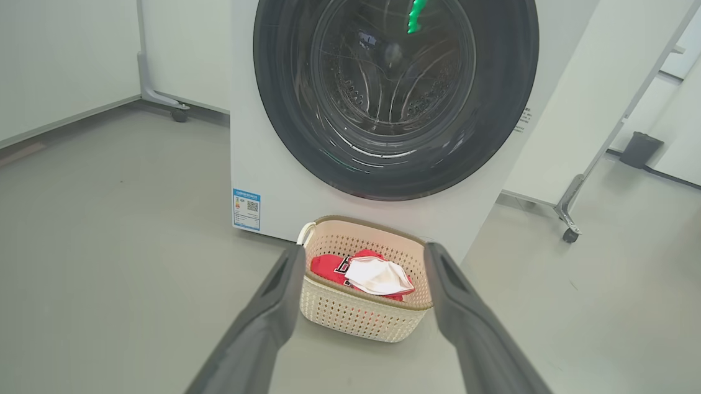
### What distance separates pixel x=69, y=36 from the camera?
Around 863 millimetres

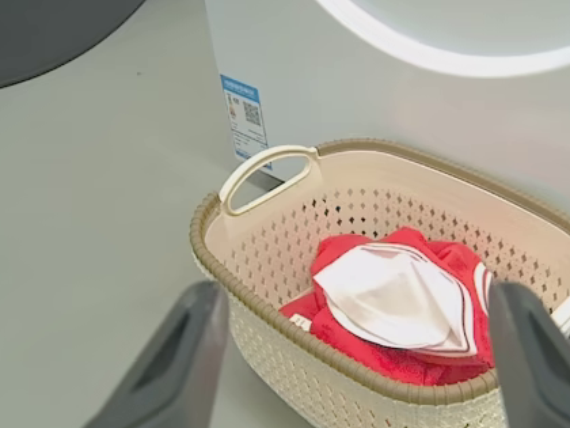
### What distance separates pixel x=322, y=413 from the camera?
Around 482 millimetres

